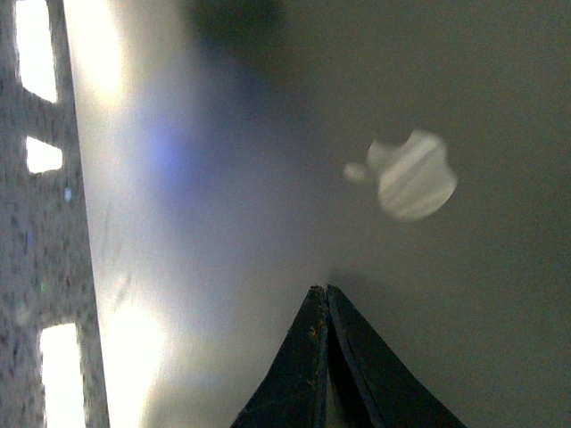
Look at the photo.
viewer distance to the surface at [413, 403]: 6.0 centimeters
the surface at [182, 101] depth from viewpoint: 12.4 centimeters
camera depth of the surface at [119, 184]: 11.8 centimeters
the surface at [71, 29] camera depth: 13.3 centimeters
the surface at [461, 203] distance from lens: 11.4 centimeters
Euclidean the surface at [413, 403]–the surface at [216, 394]: 5.9 centimeters
